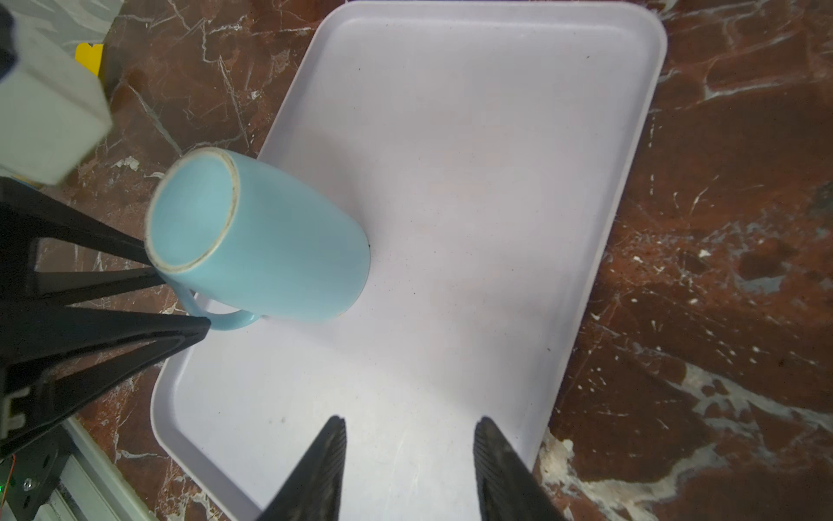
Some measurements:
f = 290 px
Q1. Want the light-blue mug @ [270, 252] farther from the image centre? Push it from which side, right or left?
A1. right

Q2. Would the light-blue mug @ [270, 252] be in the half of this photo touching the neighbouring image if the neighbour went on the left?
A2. yes

